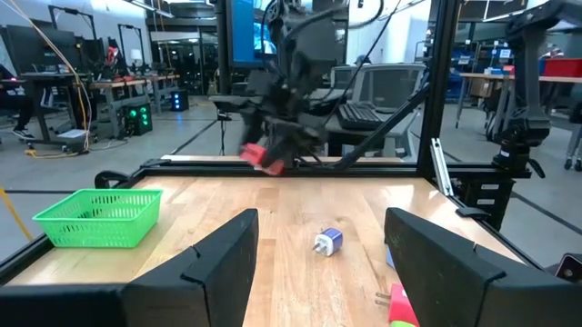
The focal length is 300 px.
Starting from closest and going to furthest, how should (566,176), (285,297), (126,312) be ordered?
(126,312) → (285,297) → (566,176)

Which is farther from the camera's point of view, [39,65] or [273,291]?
[39,65]

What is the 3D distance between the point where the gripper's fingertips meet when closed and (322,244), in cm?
35.9

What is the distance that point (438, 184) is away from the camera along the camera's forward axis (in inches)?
27.59

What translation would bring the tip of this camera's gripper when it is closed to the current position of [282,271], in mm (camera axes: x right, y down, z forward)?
(-26, 129, 306)

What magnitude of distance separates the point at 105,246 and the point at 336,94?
1.174m

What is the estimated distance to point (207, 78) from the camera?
17.494 feet

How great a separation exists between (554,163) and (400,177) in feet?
12.937

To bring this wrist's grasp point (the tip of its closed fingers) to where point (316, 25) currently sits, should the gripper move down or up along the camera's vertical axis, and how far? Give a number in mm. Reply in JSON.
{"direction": "up", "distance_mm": 221}

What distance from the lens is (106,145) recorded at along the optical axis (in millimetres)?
3985

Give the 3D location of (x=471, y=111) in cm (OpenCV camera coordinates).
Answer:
(312.2, -97.2, 513.2)

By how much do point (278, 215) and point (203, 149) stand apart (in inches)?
128.02

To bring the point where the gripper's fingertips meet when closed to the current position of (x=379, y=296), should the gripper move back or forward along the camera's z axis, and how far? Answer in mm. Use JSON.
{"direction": "forward", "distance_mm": 263}

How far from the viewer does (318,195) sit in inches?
25.84

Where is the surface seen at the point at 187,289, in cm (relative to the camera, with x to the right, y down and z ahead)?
(-2.0, 2.3, 5.4)

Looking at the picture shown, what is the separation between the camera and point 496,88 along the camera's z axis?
4235mm

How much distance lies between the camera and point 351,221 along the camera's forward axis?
1.809 ft

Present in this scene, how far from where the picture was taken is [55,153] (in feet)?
12.072

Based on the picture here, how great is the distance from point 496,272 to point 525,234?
8.584ft

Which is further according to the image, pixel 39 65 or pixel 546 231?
pixel 39 65

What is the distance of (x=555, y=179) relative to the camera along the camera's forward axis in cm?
302.9

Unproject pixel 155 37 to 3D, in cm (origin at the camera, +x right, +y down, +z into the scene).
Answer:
(-235.0, -219.2, 496.7)

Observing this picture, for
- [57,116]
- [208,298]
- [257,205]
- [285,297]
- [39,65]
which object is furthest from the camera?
[57,116]

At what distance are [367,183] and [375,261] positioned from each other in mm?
306

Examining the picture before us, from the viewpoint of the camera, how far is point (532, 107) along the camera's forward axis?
69.0 centimetres

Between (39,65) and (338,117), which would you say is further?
(39,65)

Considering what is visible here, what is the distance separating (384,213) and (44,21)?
5217 mm
